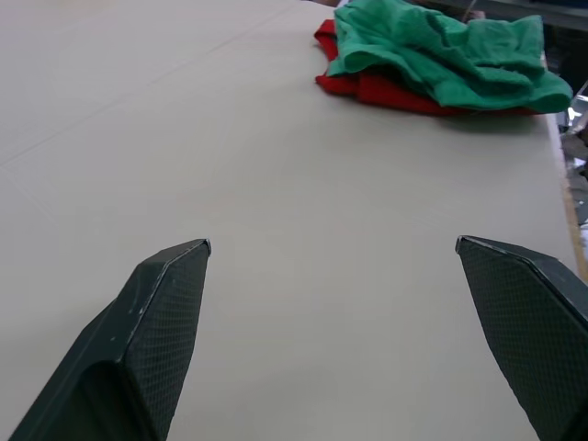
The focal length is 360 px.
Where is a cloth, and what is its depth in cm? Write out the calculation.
Location: (437, 50)
Endpoints: (337, 43), (543, 67)
Size in pixels = sqrt((543 - 337)**2 + (67 - 43)**2) = 207 px
Actual size ~ 21.9 cm
Distance from the camera = focal length * actual size / size in pixels = 360 * 21.9 / 207 = 38.1 cm
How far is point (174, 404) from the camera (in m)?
0.071
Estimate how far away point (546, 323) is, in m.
0.065
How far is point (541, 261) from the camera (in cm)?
7.2
